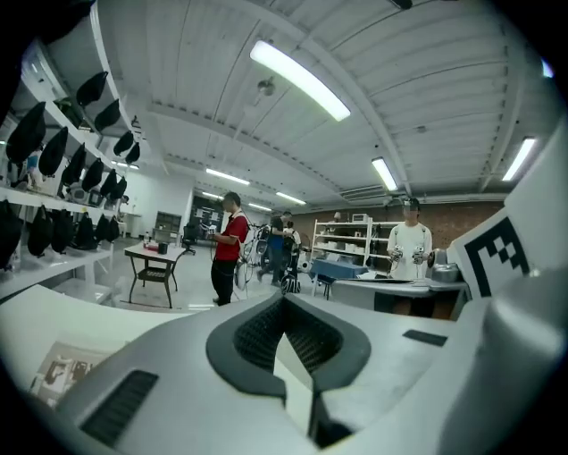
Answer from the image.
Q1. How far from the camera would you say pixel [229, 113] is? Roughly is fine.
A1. The depth is 174 cm.

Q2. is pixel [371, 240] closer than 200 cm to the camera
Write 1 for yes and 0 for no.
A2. 0

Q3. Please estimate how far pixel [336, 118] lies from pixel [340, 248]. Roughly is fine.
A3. roughly 358 cm

